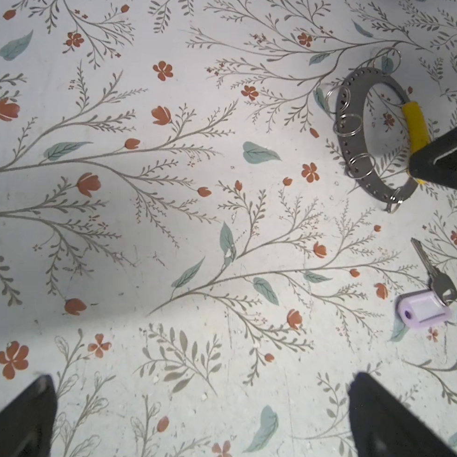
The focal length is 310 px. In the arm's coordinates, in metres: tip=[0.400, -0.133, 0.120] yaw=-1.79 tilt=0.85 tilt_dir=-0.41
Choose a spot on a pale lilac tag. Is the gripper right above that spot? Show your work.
Pale lilac tag: at (424, 313)
Spot straight below the gripper: (162, 368)
Offset right in the picture ≈ 0.198 m
Offset up in the picture ≈ 0.032 m
Picture right, in the arm's axes = (cos(yaw), sin(yaw)) = (cos(-1.79), sin(-1.79)) = (-0.217, -0.976)
Picture up, in the arm's axes = (-sin(yaw), cos(yaw)) = (0.976, -0.217)
Move = offset right · picture right + offset up · picture up = 0.198 · (-0.217, -0.976) + 0.032 · (0.976, -0.217) = (-0.012, -0.200) m
New position = tip + move = (0.400, -0.133) + (-0.012, -0.200) = (0.388, -0.333) m
Length of the move = √((-0.012)² + (-0.200)²) = 0.200 m
Lined up (within 0.02 m)? 0.200 ≥ 0.02, so no
